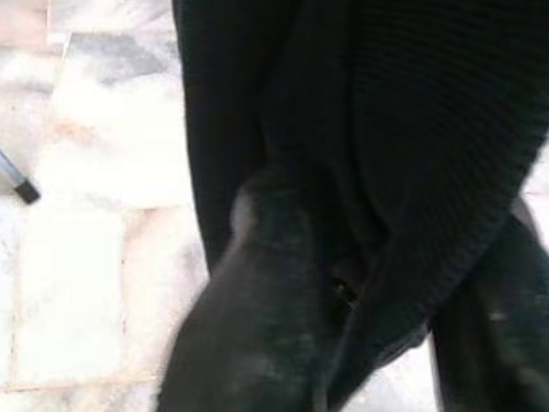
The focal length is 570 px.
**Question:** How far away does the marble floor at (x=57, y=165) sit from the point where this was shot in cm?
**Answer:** 89.0 centimetres.

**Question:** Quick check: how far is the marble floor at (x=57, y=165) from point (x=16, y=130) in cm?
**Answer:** 9.7 centimetres.

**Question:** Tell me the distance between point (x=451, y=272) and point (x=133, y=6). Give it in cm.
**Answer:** 106.4 centimetres.

